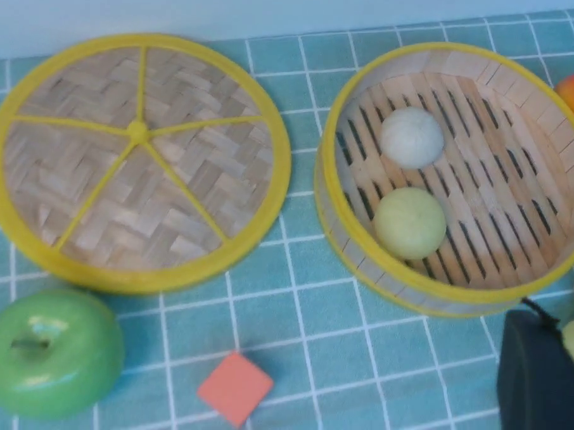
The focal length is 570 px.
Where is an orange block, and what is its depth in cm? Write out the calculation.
Position in the image: (237, 384)
Edge pixels: (214, 370), (256, 405)
Size in the image = √((256 - 214)² + (405 - 370)²) = 55 px
True size ≈ 3.6 cm
Depth = focal length · true size / size in the image = 570 · 3.6 / 55 = 37.3 cm
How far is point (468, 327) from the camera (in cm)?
45.9
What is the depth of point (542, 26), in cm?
60.6
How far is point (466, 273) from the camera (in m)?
0.454
